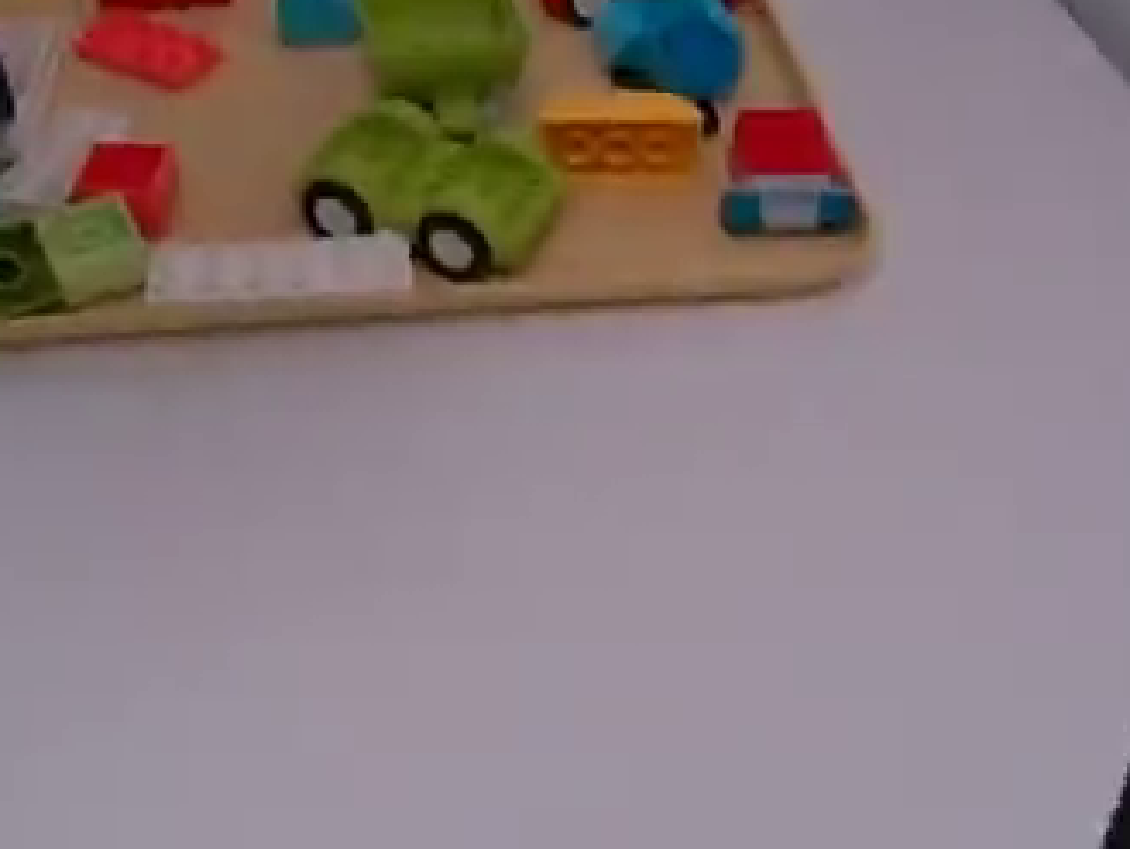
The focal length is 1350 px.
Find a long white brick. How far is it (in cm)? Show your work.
Location: (283, 266)
Edge pixels: (148, 278), (408, 264)
Span in the image = √((408 - 148)² + (278 - 264)²) = 260 px
Physical span ≈ 9.4 cm
Distance from the camera = focal length × physical span / span in the image = 1350 × 9.4 / 260 = 48.8 cm
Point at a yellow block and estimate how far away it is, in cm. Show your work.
Location: (626, 128)
Edge pixels: (540, 132), (698, 132)
Span in the image = 698 - 540 = 158 px
Physical span ≈ 6.2 cm
Distance from the camera = focal length × physical span / span in the image = 1350 × 6.2 / 158 = 53.0 cm
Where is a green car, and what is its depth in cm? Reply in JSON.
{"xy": [437, 194], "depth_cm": 49.2}
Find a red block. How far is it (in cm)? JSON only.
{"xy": [781, 146], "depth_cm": 51.6}
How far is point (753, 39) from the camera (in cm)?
61.5
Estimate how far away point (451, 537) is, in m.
0.41
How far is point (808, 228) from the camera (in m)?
0.51
